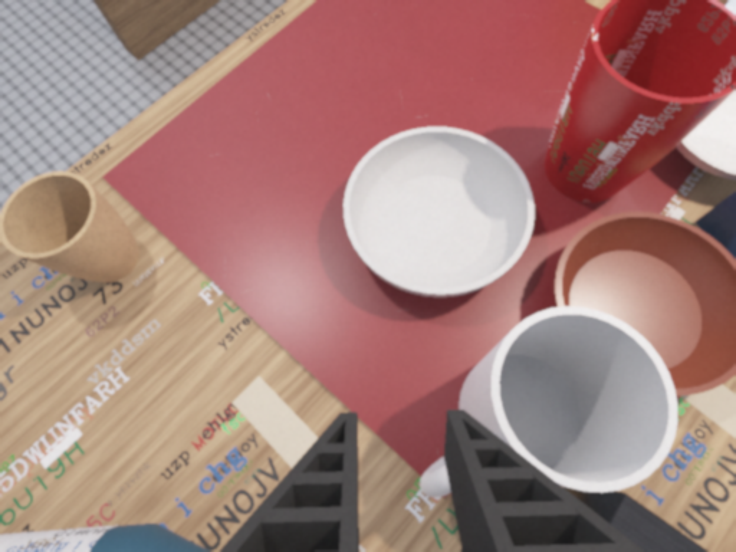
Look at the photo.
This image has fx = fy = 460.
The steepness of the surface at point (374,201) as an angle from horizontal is 35°.
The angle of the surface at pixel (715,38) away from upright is 1°.
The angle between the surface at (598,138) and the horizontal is 86°.
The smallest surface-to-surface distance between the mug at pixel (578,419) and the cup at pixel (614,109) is 102 millimetres.
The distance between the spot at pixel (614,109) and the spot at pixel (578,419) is 164 millimetres.
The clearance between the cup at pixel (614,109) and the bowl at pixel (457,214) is 26 millimetres.
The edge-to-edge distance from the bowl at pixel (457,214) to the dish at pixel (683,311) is 20 millimetres.
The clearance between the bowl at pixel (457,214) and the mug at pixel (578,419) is 34 millimetres.
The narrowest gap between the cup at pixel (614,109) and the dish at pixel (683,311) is 19 millimetres.
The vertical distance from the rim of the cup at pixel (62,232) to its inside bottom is 57 millimetres.
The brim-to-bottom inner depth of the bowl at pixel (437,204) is 25 millimetres.
